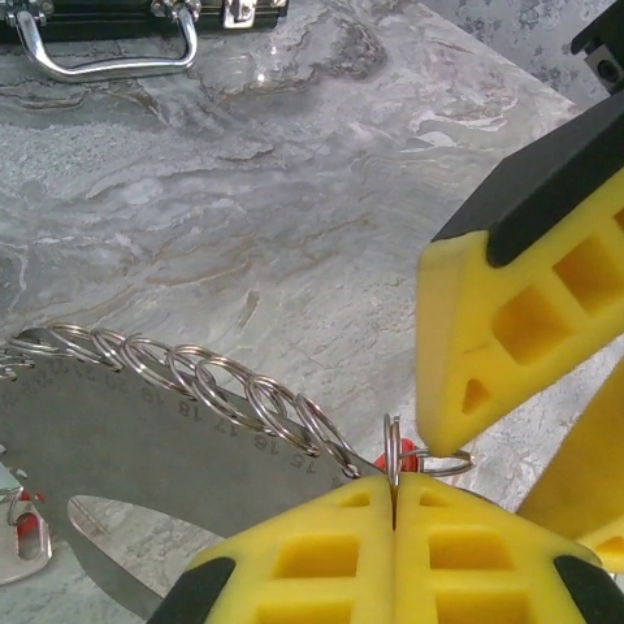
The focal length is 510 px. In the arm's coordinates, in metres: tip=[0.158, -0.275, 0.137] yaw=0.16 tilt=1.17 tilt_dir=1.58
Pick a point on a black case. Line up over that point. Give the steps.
Black case: at (81, 20)
Where the gripper would land: (274, 617)
Offset right in the image: about -0.173 m
Offset up in the image: about 0.309 m
Image right, in the arm's axes = (cos(yaw), sin(yaw)) = (cos(0.16), sin(0.16)) = (0.987, 0.159)
Image up, in the arm's axes = (-sin(yaw), cos(yaw)) = (-0.159, 0.987)
Move = offset right * image right + offset up * image up = -0.173 * (0.987, 0.159) + 0.309 * (-0.159, 0.987) = (-0.220, 0.277) m
Goal = tip + move = (0.158, -0.275) + (-0.220, 0.277) = (-0.062, 0.002) m
Distance to move = sqrt((-0.220)^2 + 0.277^2) = 0.354 m
Lined up to begin with (within 0.02 m)? 0.354 >= 0.02, so no
